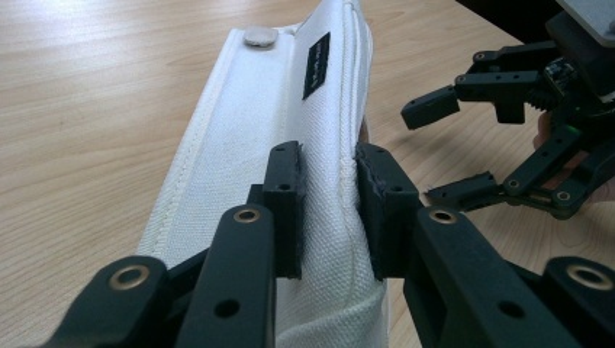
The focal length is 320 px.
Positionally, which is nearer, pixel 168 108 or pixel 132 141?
pixel 132 141

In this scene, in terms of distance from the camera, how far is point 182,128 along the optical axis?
8.05 inches

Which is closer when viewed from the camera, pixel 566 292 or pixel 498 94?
pixel 566 292

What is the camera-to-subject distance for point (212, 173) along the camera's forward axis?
182mm

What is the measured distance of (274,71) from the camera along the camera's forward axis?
0.780 ft

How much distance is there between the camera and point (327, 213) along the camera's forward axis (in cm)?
9.5

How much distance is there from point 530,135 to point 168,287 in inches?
14.06

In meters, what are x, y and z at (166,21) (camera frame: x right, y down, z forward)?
(-0.123, -0.133, 0.272)

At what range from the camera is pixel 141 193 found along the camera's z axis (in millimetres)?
171

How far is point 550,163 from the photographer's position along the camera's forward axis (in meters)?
0.169

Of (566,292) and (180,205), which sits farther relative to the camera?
(180,205)

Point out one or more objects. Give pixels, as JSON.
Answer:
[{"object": "white cloth", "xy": [277, 109]}]

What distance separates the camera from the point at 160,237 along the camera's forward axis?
153 mm

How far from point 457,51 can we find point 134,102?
0.365m

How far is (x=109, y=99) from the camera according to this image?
0.670ft

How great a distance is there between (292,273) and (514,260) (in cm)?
18.9

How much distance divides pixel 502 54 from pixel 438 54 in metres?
0.168

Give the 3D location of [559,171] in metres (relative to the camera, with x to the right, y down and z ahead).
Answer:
(0.145, -0.001, 0.179)
